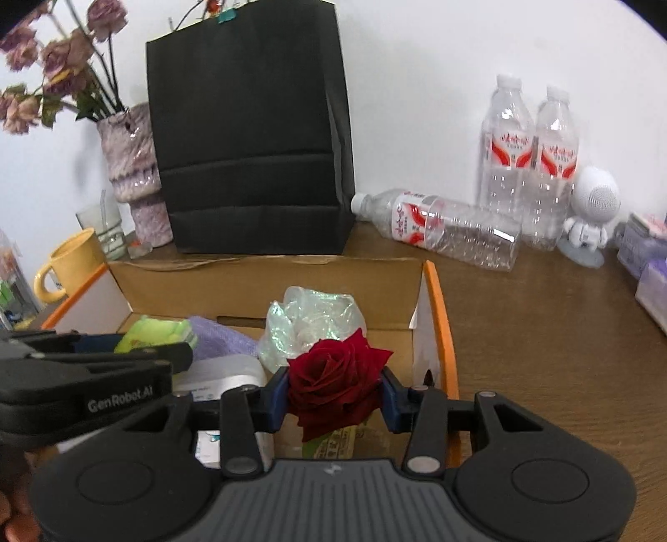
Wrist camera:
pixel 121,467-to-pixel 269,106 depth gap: 9.4 inches
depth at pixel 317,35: 8.7 inches
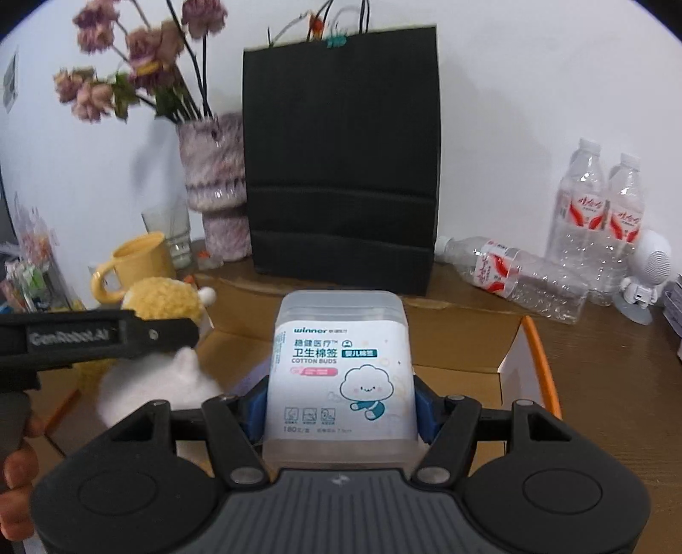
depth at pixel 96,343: 3.7 inches
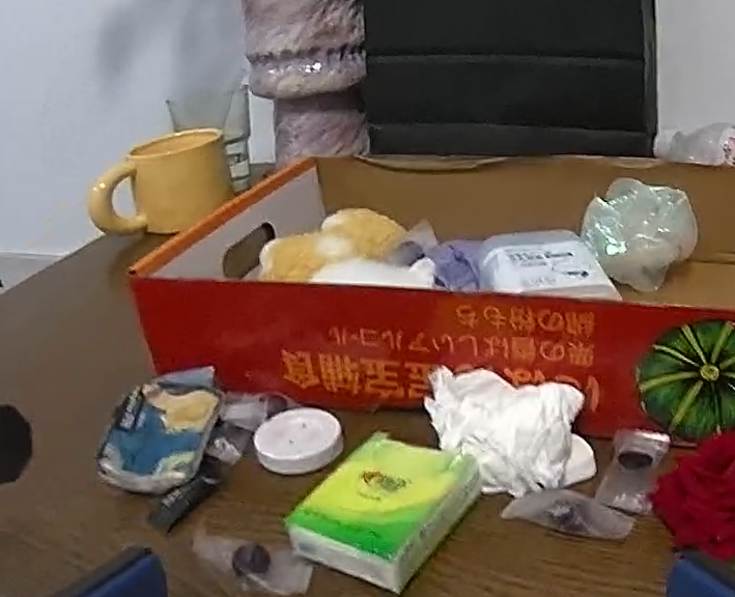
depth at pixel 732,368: 11.5 inches
